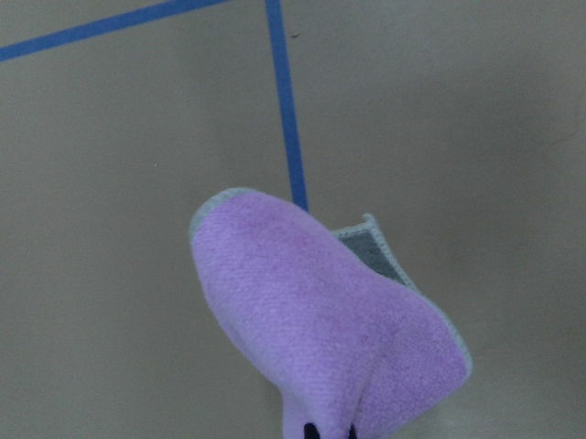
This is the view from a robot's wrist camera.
What's the camera's distance to pixel (165, 350)?
Answer: 31.3 cm
Give me the depth of pixel (519, 250).
Answer: 26.5 cm
Let me know the depth of pixel (83, 31).
Answer: 30.5 cm
Would you say pixel (131, 201) sits under 60 cm away from the camera? Answer yes or no.
Answer: yes
